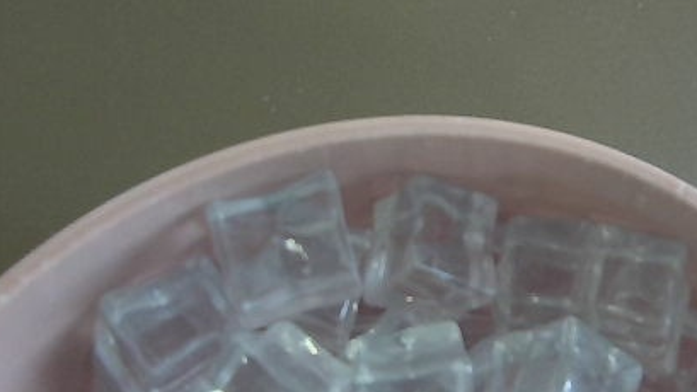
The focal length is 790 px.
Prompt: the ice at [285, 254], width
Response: 2.5 cm wide.

